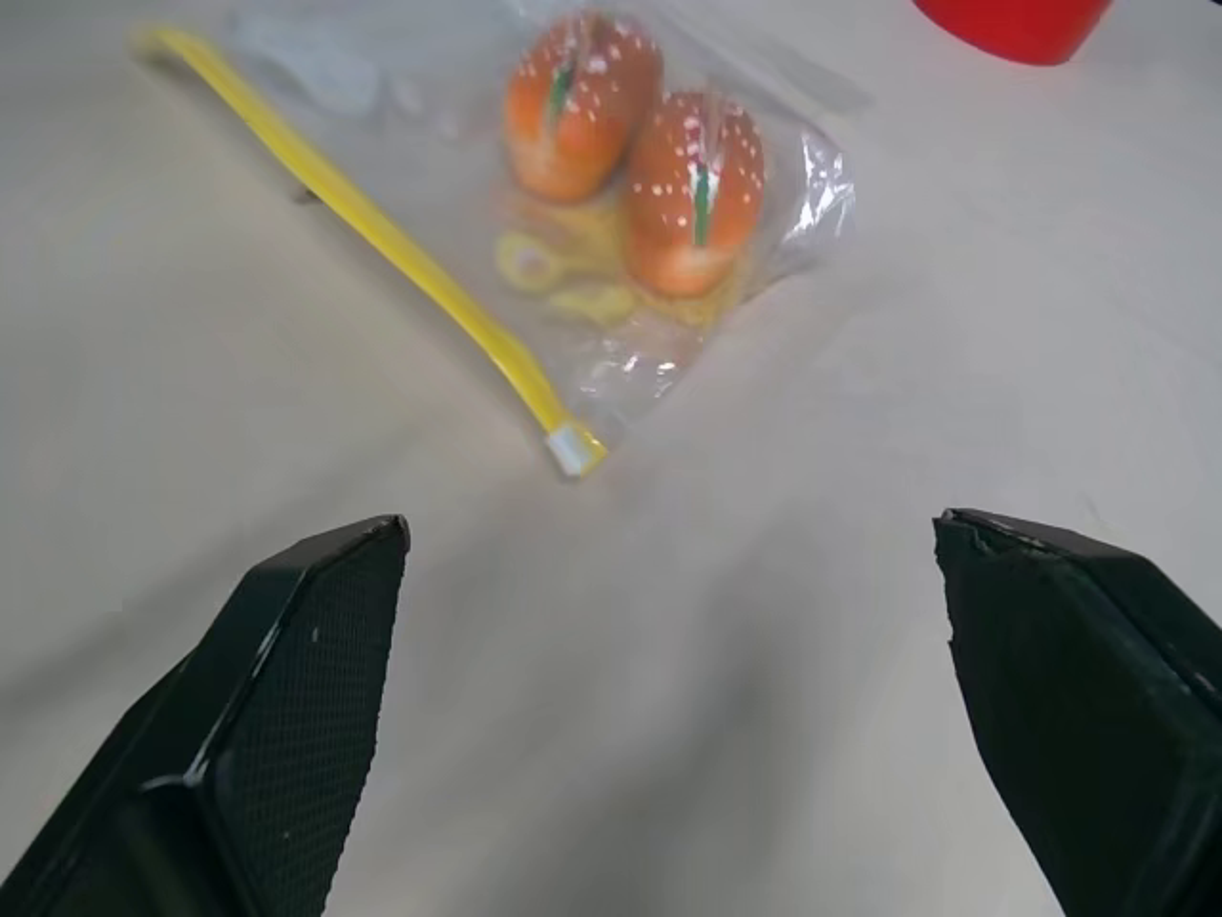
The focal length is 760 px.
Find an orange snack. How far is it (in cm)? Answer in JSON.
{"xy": [583, 86], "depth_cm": 23.3}
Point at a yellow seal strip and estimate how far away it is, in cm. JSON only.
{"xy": [291, 148], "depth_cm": 22.6}
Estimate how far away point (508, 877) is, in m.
0.124
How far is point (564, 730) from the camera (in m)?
0.149
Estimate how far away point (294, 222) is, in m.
0.217
